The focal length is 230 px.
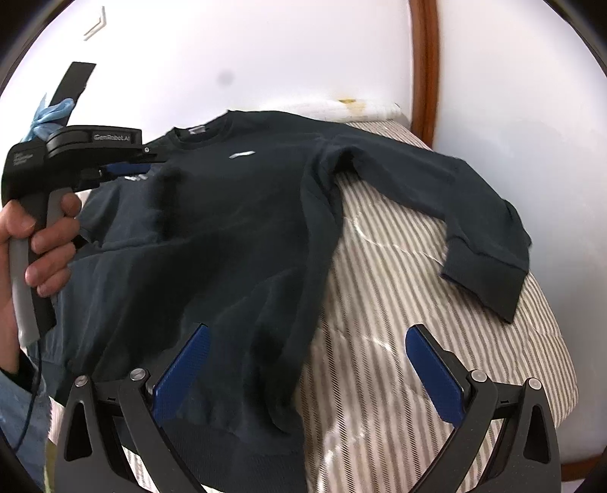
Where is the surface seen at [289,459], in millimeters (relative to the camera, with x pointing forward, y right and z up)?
(105, -12, -124)

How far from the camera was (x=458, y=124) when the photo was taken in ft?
1.357

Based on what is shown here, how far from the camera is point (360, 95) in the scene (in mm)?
511

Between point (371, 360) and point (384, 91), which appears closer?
point (371, 360)

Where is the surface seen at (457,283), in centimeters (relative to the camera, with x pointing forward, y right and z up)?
(17.3, 12.8, -2.2)

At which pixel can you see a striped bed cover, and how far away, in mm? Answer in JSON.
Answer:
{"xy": [398, 303], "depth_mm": 189}

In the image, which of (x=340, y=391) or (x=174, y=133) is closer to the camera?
(x=340, y=391)

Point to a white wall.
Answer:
(265, 49)

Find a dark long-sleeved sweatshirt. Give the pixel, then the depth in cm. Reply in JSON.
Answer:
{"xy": [235, 234], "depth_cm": 22.9}

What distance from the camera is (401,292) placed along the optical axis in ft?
0.637

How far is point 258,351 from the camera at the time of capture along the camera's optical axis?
0.140 metres

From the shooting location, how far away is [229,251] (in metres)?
0.219

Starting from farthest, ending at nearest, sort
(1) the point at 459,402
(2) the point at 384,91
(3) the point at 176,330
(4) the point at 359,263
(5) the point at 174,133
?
(2) the point at 384,91 → (5) the point at 174,133 → (4) the point at 359,263 → (3) the point at 176,330 → (1) the point at 459,402

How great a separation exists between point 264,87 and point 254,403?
0.634m

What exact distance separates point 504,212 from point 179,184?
46.7 cm

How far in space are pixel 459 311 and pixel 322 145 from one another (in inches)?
11.03

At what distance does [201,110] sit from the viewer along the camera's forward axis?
48.3cm

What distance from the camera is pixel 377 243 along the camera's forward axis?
0.768 feet

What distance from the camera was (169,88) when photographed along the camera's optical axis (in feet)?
1.355

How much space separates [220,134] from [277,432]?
1.708 feet
